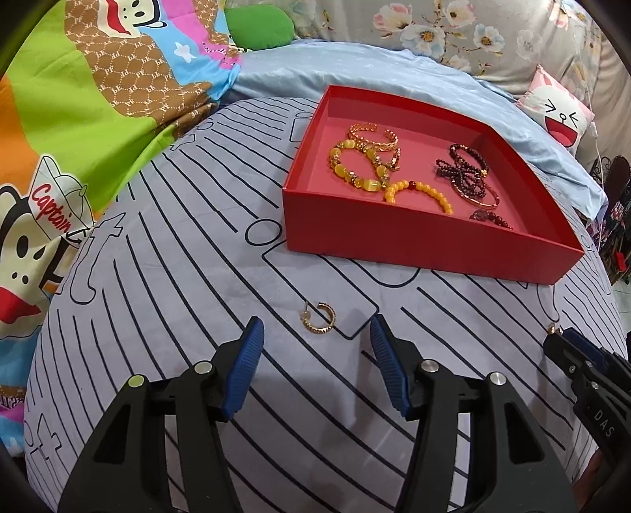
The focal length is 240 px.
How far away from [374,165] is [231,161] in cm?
14.1

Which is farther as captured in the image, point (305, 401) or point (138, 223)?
point (138, 223)

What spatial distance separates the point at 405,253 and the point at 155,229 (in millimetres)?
184

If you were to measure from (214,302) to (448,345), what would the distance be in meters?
0.141

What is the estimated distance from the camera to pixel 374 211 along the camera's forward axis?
0.117 meters

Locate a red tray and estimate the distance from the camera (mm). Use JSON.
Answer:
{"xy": [414, 245], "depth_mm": 133}

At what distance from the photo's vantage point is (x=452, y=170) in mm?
221

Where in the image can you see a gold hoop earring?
(318, 318)

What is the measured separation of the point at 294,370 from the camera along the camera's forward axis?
0.113 m

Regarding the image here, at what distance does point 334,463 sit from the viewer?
0.084 meters

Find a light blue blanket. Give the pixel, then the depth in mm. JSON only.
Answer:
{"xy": [355, 67], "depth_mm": 438}

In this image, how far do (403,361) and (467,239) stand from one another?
84 millimetres

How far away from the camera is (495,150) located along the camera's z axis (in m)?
0.239

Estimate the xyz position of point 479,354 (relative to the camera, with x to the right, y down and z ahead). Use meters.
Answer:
(0.101, 0.060, 0.116)

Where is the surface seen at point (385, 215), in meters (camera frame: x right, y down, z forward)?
(0.035, -0.021, 0.118)

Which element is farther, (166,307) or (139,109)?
(139,109)

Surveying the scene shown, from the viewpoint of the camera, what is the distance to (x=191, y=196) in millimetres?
187

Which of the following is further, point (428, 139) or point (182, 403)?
point (428, 139)

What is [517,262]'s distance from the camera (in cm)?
12.7

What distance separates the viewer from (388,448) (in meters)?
0.088

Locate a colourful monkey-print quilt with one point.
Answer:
[79,118]
